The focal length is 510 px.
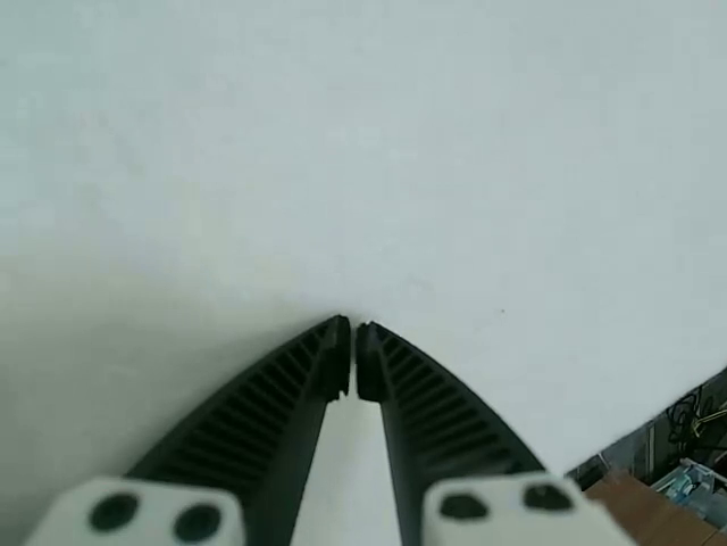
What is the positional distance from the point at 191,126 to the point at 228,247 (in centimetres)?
2.7

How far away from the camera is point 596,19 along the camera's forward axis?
14.4 cm

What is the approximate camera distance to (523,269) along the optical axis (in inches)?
6.37

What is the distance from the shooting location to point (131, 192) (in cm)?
10.3

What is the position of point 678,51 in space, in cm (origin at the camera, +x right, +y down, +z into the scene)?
(10.2, -6.7, 16.3)

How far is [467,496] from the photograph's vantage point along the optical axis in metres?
0.078

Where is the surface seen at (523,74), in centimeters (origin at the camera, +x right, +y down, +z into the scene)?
(4.4, -5.1, 13.8)

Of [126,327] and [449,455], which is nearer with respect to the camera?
[449,455]

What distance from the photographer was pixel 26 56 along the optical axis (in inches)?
3.48

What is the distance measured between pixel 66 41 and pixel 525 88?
0.109 meters

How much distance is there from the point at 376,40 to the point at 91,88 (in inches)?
2.37

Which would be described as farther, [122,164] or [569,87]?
[569,87]

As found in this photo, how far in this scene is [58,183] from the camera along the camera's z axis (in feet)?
0.317

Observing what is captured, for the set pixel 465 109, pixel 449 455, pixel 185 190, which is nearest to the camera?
pixel 449 455

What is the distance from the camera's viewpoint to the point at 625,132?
16.3 cm

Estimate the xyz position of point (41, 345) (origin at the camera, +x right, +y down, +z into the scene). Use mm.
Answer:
(-63, 16, 104)

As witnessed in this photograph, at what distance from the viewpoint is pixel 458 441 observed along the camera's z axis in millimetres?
90

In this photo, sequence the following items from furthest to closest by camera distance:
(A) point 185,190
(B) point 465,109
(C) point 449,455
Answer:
1. (B) point 465,109
2. (A) point 185,190
3. (C) point 449,455

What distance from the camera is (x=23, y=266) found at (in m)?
0.098

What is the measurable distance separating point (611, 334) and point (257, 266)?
0.458 feet

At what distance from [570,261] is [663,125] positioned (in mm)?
54

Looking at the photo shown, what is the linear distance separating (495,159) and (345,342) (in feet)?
0.215
